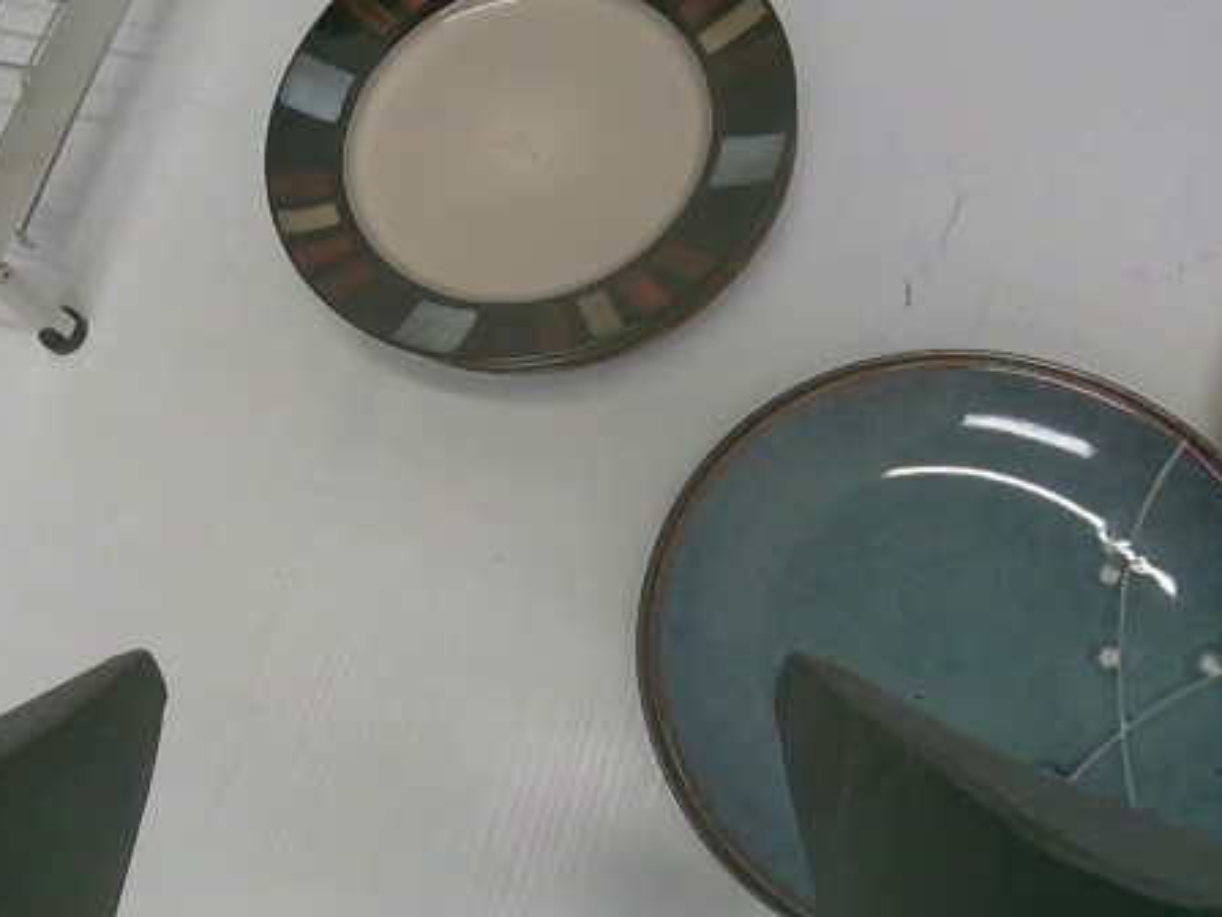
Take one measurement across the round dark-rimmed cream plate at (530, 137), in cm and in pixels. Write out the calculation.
Physical span ~ 22.2 cm
Edges: (268, 135), (795, 135)
Span in pixels = 795 - 268 = 527 px
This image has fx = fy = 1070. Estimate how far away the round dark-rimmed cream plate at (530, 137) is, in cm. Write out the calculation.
Depth = focal length * physical span / span in pixels = 1070 * 22.2 / 527 = 45.1 cm
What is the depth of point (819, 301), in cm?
44.2
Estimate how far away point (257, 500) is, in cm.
47.9
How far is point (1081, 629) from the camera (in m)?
0.373
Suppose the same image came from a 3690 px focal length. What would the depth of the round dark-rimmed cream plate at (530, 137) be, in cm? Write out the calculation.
Depth = focal length * physical span / span in pixels = 3690 * 22.2 / 527 = 155.4 cm
